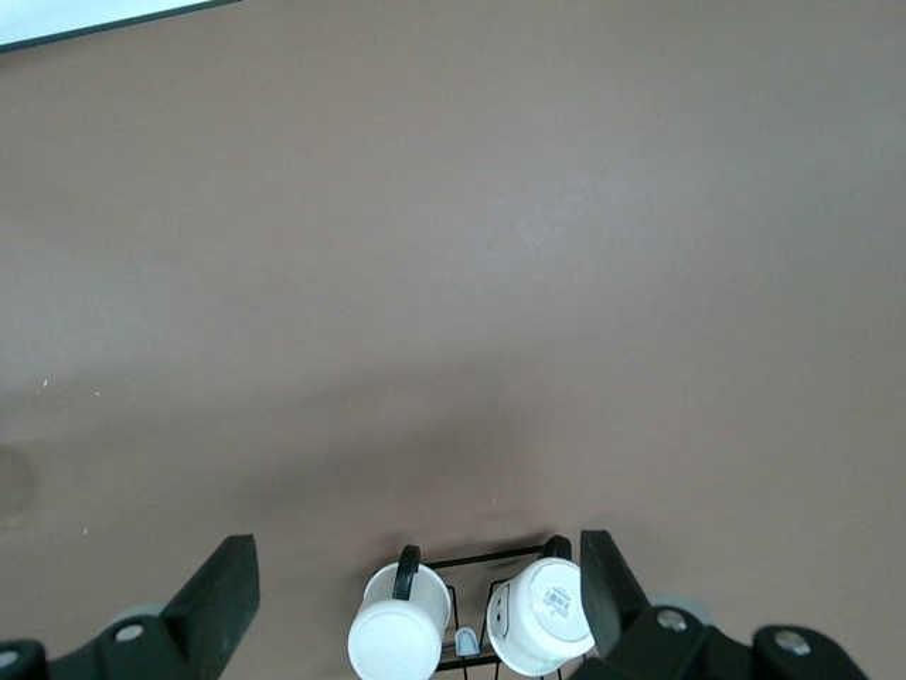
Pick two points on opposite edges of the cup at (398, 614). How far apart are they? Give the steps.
Physical size ≈ 8.3 cm
Opposite edges: (361, 606), (445, 626)
Size in the image = sqrt((445 - 361)^2 + (626 - 606)^2) = 86 px
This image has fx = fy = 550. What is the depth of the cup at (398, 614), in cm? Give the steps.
Distance from the camera = focal length * physical size / size in the image = 550 * 8.3 / 86 = 53.1 cm
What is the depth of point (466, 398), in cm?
62.5
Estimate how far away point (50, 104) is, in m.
0.603
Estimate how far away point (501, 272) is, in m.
0.606
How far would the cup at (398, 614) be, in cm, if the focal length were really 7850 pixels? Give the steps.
Distance from the camera = focal length * physical size / size in the image = 7850 * 8.3 / 86 = 757.6 cm
